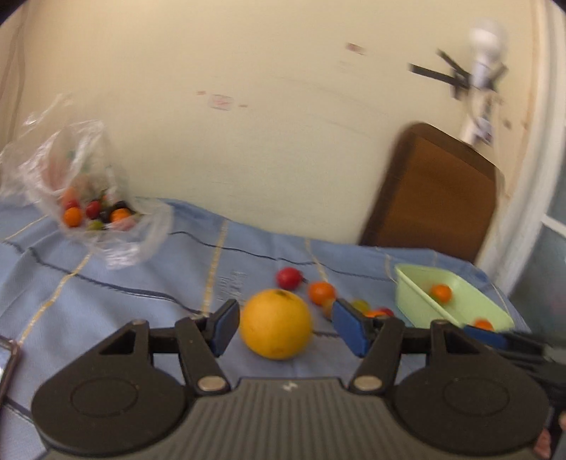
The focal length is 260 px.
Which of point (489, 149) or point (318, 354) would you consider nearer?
point (318, 354)

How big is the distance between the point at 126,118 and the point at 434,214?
0.660 meters

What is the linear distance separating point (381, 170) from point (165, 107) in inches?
16.69

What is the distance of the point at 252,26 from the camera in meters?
0.341

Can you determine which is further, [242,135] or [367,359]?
[242,135]

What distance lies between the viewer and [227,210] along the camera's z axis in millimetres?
487

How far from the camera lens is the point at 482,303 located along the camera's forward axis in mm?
356

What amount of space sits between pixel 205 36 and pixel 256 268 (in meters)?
0.412

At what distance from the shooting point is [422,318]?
1.020 feet

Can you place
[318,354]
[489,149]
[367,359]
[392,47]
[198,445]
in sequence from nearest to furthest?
[198,445]
[367,359]
[318,354]
[392,47]
[489,149]

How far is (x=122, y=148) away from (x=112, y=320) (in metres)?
0.366

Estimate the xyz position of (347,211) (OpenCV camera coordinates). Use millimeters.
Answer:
(116, -66, 517)

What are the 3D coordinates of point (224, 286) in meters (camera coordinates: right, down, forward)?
(-0.077, 0.049, 0.299)

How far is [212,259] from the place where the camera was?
1.143 feet

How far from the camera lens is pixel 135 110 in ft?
1.232

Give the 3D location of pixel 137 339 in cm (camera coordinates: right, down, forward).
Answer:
(-5.3, 3.3, 7.7)

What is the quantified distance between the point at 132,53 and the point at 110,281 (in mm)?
412

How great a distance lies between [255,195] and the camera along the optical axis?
1.577 ft

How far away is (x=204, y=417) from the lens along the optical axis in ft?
0.150

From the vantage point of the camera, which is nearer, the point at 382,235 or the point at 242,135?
the point at 242,135

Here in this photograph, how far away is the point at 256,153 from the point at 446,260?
50.3cm

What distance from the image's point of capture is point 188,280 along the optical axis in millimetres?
283

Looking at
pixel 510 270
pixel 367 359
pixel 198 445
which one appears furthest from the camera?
pixel 510 270
